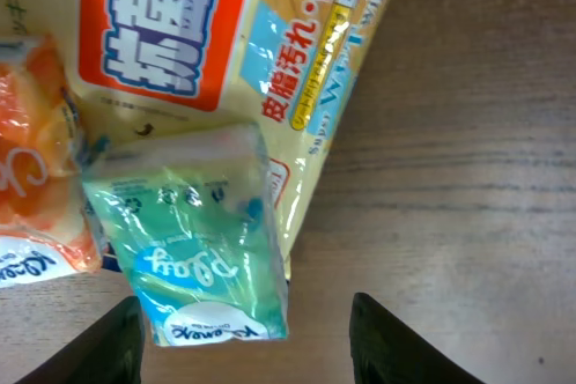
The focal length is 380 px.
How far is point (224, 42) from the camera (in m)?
0.104
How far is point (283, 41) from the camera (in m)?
0.102
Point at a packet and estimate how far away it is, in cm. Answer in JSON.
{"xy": [177, 187], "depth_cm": 9.7}
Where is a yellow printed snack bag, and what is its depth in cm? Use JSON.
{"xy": [200, 50], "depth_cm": 10.6}
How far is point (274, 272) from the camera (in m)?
0.113
